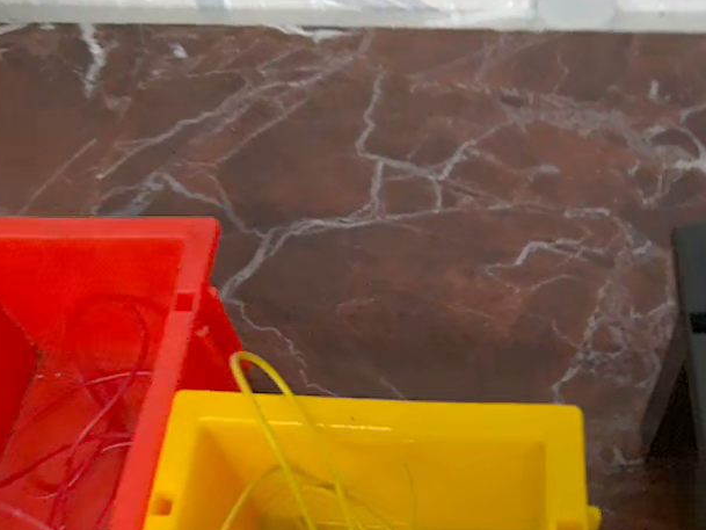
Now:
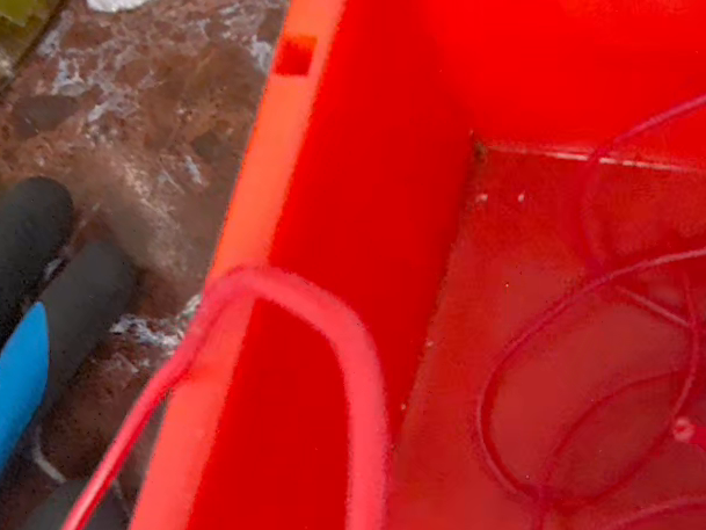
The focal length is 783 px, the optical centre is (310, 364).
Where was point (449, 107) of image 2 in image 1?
[6, 328]
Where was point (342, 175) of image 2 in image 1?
out of view
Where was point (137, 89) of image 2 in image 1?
out of view
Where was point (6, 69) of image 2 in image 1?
out of view
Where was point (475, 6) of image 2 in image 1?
out of view
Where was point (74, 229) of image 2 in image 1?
out of view
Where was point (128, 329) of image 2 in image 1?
out of view
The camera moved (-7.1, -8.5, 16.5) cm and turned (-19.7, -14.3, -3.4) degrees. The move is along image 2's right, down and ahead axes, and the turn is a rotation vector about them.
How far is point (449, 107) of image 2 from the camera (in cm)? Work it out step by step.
Match in image 1: (6, 328)
Lens distortion: small, but non-square pixels can throw off triangulation
Depth by eye ≈ 16.6 cm
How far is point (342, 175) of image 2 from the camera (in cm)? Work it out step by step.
Match in image 1: out of view, so can't triangulate
Depth by eye ≈ 13.2 cm
